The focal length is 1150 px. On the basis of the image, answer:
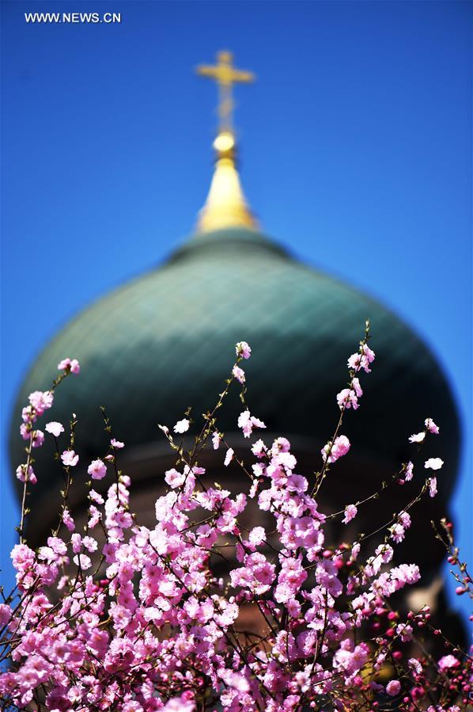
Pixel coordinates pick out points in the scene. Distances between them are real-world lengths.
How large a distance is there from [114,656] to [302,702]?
71 cm

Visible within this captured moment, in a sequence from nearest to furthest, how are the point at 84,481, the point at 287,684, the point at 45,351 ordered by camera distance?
the point at 287,684 < the point at 84,481 < the point at 45,351

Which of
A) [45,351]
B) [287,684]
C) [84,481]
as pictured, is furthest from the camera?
[45,351]

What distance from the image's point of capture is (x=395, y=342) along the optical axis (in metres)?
17.1

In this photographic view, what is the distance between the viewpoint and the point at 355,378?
4.30 meters

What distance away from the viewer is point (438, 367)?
17.4 metres

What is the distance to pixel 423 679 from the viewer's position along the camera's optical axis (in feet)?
13.5

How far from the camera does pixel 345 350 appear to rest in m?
16.3

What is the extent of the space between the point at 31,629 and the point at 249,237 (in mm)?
15975

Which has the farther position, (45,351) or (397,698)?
(45,351)

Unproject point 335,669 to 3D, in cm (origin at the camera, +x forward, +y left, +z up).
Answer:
(400, -35, -109)

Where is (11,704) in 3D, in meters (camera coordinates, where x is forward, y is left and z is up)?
(3.86, 0.76, -1.17)

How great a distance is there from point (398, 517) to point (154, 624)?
3.23 ft

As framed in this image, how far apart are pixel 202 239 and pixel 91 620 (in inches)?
633

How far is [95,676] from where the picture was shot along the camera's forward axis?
4105mm

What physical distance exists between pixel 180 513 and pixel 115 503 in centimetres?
24

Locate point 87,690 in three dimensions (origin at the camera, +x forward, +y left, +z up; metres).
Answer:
(4.12, 0.54, -1.20)

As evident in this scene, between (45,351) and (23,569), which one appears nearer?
(23,569)

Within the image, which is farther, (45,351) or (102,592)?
(45,351)

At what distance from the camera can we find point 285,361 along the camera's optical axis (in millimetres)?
15883

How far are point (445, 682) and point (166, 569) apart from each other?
1056 millimetres

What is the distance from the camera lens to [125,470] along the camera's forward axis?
1471 cm

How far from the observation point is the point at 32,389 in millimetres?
16906
